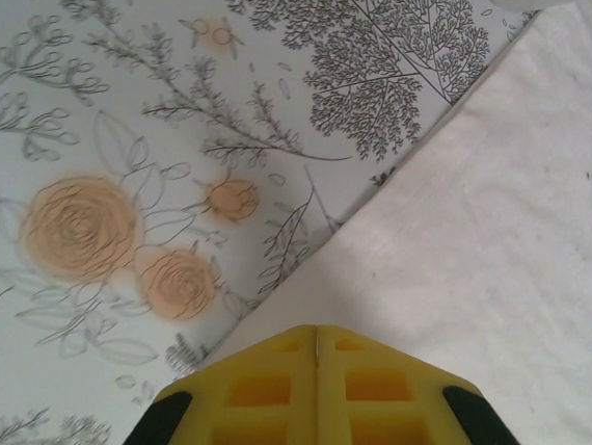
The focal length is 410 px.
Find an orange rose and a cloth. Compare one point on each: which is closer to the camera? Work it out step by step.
Orange rose: pixel (82, 234), depth: about 14.9 cm
Cloth: pixel (488, 265), depth: about 20.2 cm
Depths: 14.9 < 20.2
Closer to the camera: orange rose
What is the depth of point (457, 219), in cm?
19.7
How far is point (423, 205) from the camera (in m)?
0.190
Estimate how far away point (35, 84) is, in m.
0.146
